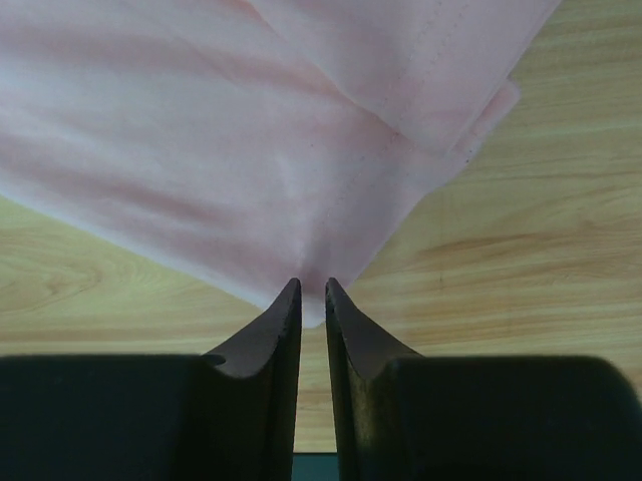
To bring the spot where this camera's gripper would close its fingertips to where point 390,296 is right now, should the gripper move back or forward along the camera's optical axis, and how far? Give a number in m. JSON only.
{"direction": "forward", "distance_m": 0.024}

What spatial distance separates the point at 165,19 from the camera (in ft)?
0.384

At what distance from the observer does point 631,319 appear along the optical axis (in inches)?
6.64

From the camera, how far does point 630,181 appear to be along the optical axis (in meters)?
0.133

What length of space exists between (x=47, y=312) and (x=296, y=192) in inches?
6.09

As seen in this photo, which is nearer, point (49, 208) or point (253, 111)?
point (253, 111)

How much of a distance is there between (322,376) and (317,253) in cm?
8.6

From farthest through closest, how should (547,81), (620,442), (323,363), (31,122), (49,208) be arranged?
(323,363)
(49,208)
(31,122)
(547,81)
(620,442)

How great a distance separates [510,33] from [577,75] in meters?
0.027

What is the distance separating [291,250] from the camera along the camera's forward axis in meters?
0.161

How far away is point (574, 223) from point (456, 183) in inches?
1.92

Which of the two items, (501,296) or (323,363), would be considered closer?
(501,296)

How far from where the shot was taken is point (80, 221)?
0.163m

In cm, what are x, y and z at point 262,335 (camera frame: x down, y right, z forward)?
(2.3, -1.3, 9.3)

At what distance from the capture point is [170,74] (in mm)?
126

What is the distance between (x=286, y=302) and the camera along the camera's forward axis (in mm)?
121

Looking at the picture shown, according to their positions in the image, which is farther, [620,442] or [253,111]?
[253,111]

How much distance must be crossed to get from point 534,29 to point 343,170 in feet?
0.227

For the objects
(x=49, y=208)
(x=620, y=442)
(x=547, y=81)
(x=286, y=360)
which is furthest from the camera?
(x=49, y=208)

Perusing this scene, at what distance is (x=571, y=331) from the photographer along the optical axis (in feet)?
0.577

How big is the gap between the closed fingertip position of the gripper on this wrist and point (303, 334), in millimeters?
52

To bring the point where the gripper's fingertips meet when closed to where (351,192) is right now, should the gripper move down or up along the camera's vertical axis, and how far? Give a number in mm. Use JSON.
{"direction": "up", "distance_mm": 37}

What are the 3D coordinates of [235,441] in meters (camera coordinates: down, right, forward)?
(0.026, -0.010, 0.049)

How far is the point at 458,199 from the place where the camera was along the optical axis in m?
0.143

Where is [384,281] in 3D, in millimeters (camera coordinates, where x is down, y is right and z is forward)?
(18, 29, 169)

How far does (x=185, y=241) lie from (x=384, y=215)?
3.30 inches

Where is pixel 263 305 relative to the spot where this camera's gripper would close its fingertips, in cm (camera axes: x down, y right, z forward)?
(1.0, -2.3, 3.0)
